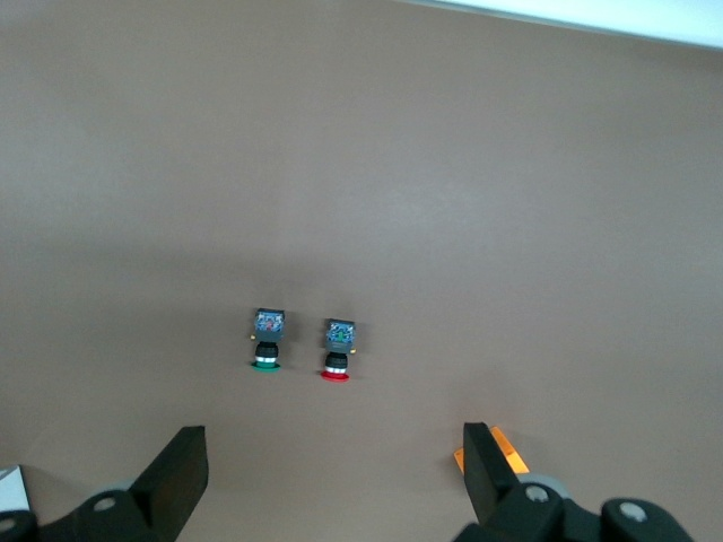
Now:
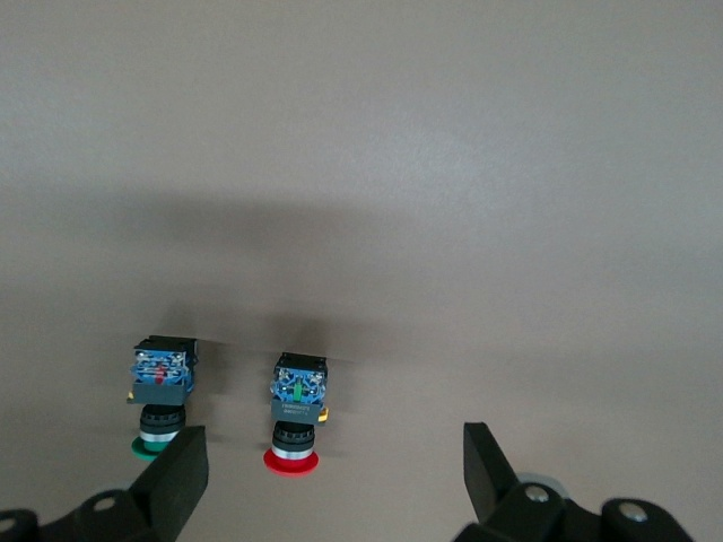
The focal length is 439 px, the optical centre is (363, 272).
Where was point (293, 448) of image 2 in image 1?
[336, 367]
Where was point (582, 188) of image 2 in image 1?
[487, 232]
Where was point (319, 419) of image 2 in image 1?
[350, 351]
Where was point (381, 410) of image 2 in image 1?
[383, 351]
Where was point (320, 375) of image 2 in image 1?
[352, 327]
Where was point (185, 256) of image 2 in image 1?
[281, 265]
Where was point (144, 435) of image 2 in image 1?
[257, 358]
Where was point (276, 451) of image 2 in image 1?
[327, 369]
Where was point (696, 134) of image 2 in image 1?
[543, 206]
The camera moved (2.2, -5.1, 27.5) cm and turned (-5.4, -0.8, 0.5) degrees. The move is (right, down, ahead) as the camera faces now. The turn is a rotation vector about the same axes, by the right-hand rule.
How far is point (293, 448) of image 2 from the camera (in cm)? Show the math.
In image 1: (336, 367)
Lens distortion: small
Corrected for the turn = (336, 367) rotated by (5.4, 0.8, -0.5) degrees = (343, 325)
Disparity in y = 325 − 448 = -123 px
Pixels from centre = 325 − 272 = 53 px
Depth = (focal length × move down − pixels from centre × move ahead) ÷ disparity = (439 × (-5.1) − 53 × 27.5) ÷ (-123) = (-2238.9 − 1457.5) ÷ (-123) = -3696.4 ÷ (-123) = 30.1 cm
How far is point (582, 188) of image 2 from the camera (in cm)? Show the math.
In image 1: (487, 232)
Lens distortion: small
Corrected for the turn = (487, 232) rotated by (5.4, 0.8, -0.5) degrees = (495, 188)
Disparity in x = 495 − 582 = -87 px
Pixels from centre = 495 − 363 = 132 px
Depth = (focal length × move right − pixels from centre × move ahead) ÷ disparity = (439 × 2.2 − 132 × 27.5) ÷ (-87) = (965.8 − 3630) ÷ (-87) = -2664.2 ÷ (-87) = 30.6 cm
